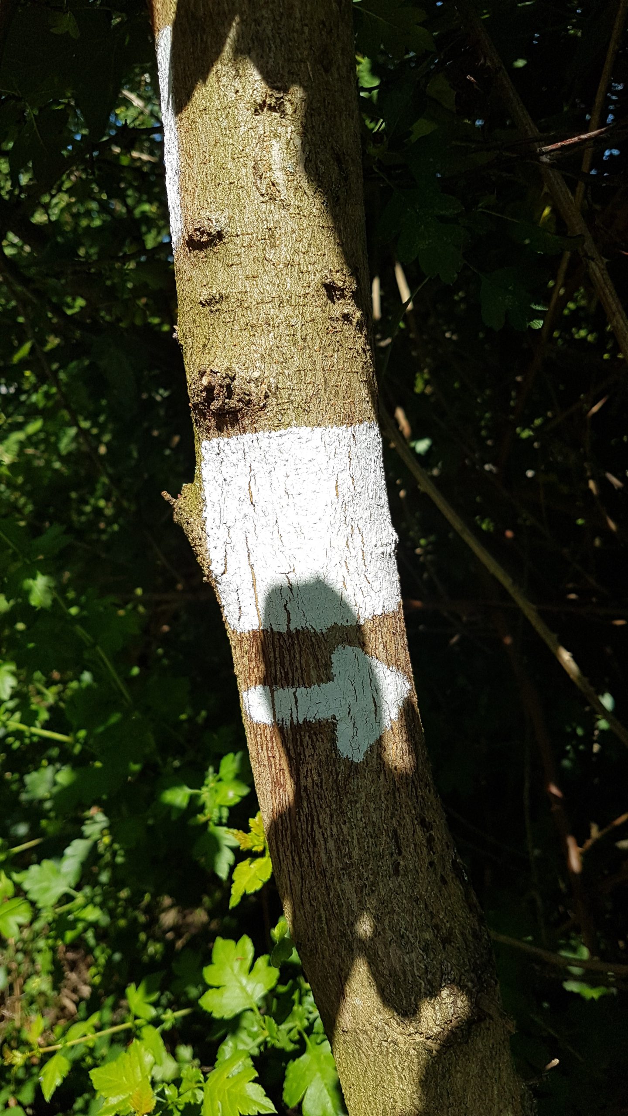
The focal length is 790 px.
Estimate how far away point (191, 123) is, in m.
0.434
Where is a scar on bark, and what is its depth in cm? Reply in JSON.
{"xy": [226, 394], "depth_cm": 42.4}
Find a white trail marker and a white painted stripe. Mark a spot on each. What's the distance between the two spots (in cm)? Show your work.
White trail marker: at (299, 527), depth ≈ 42.0 cm
White painted stripe: at (170, 136), depth ≈ 45.3 cm
Gap in the image plane ≈ 23.8 cm
Depth gap = 45.3 − 42.0 = 3.3 cm
Straight-line distance = √(gap in the image plane² + depth gap²) = √(23.8² + 3.3²) = 24.0 cm
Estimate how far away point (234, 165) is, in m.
0.421
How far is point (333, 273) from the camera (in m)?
0.432
